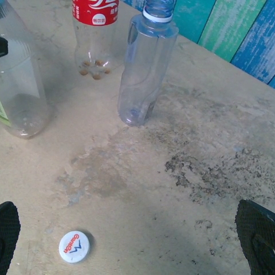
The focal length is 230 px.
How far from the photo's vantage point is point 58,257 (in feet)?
0.767

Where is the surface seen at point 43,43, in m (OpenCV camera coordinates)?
(-0.197, -0.198, 0.457)

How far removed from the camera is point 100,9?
0.309 metres

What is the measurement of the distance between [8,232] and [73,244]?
168mm

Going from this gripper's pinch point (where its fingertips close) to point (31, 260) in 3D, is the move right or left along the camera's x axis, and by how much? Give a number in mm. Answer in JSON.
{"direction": "left", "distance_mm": 106}

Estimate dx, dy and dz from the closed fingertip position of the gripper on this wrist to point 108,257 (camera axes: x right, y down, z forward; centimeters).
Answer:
(-2.7, 9.9, 14.6)

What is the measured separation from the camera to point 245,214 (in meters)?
0.090

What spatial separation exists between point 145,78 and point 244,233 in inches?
8.86

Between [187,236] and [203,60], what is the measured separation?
1.266 ft

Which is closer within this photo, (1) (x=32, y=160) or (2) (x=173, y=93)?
(1) (x=32, y=160)

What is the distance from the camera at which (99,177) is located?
0.298m

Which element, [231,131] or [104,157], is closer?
[104,157]

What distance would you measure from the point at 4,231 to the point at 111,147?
0.812 ft

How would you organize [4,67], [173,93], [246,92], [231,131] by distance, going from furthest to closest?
[246,92] > [173,93] > [231,131] > [4,67]

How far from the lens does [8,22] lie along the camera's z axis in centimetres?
21.4

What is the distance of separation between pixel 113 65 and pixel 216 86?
8.28 inches

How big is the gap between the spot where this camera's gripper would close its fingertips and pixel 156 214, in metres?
0.197

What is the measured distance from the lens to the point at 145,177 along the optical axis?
0.309 m

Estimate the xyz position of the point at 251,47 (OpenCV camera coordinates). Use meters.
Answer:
(0.244, -0.194, 0.492)

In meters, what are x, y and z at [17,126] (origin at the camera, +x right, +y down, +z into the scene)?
(-0.163, -0.015, 0.293)

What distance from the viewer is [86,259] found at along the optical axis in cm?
23.7

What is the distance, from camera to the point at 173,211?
286 millimetres

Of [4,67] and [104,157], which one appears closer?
[4,67]

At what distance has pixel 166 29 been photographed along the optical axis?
243 mm

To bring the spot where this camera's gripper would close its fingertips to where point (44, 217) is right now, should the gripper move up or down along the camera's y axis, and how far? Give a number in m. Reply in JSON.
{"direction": "down", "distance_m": 0.061}

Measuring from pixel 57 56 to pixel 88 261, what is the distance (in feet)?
1.227

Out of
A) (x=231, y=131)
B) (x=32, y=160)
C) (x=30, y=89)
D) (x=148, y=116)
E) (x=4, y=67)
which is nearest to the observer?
(x=4, y=67)
